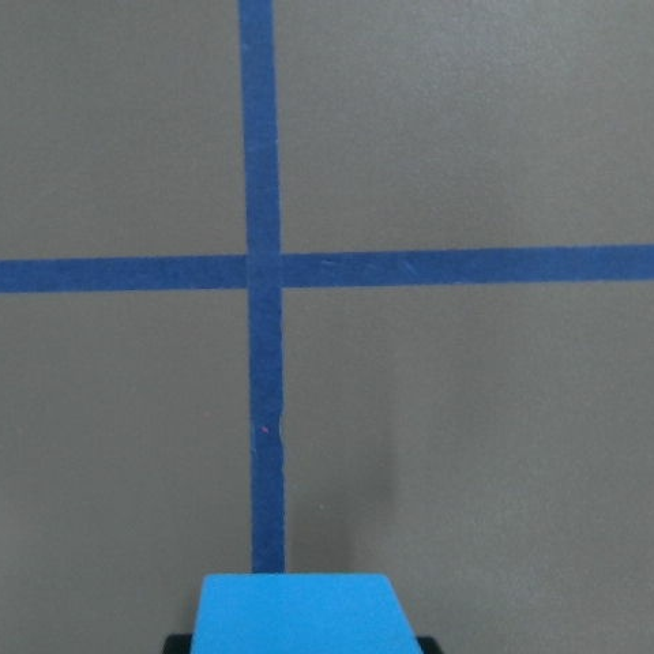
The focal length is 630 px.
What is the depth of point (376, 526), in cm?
18.6
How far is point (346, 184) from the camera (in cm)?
18.3
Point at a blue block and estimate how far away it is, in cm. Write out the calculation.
Pixel: (252, 613)
Endpoints: (198, 613), (403, 613)
Size in the image = 403 - 198 = 205 px
True size ≈ 4.6 cm
Depth = focal length × true size / size in the image = 630 × 4.6 / 205 = 14.1 cm
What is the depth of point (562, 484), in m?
0.181
